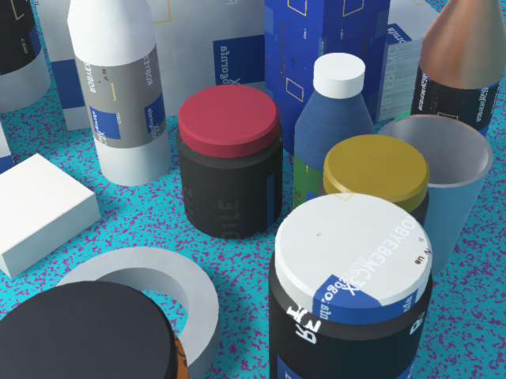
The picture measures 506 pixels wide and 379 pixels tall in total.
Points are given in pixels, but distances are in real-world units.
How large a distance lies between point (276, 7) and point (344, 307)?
295 mm

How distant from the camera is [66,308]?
0.294 m

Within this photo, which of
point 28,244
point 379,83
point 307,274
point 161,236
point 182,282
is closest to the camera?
point 307,274

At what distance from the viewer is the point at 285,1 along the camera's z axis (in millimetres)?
495

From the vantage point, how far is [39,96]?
0.652 meters

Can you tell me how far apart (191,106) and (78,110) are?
0.169 m

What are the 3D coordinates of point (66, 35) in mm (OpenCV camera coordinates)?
(-152, -126, 552)

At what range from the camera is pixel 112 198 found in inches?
21.54

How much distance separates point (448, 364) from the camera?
0.428 m

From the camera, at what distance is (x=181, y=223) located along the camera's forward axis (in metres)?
0.525

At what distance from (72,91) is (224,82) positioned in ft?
0.439

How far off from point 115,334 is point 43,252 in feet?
0.775

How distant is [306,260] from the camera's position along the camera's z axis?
29.4cm

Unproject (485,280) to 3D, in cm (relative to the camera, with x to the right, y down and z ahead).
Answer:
(16.4, 6.4, 47.7)

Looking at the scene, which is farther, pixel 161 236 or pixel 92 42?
pixel 161 236

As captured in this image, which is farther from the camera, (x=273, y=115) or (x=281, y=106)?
(x=281, y=106)

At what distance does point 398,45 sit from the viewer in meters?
0.566
